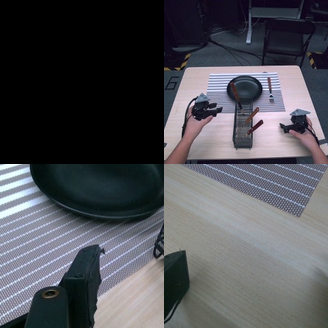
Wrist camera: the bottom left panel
Calculate the distance from the point at x=133, y=267 to the plate at x=104, y=178. Use centimeters. About 15.3 cm.
Calculate the distance from the point at x=71, y=222 to the point at x=159, y=281. Use centimeters. About 13.1 cm.
Calculate the distance from the point at x=161, y=281 to the point at x=13, y=204. Use centimeters. About 21.2 cm.
Calculate the distance from the point at x=70, y=243 to the point at x=54, y=185. Use centimeters. About 9.2 cm.
Give the depth of the point at x=161, y=281 relative to the camera. Use centimeters. About 21.0 cm.
